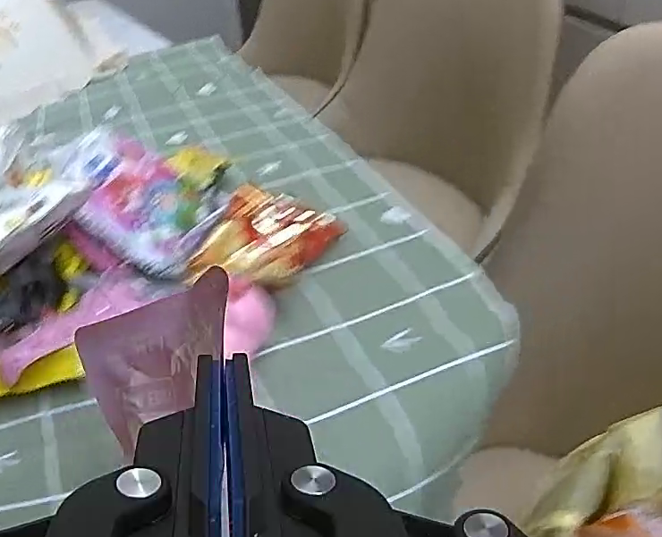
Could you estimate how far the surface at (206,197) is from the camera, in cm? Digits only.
34.4
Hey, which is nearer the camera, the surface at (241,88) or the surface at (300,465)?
surface at (300,465)
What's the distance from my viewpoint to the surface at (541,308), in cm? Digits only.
47.9
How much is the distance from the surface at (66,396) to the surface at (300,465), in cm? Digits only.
20.0
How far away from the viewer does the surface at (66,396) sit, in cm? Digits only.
24.3
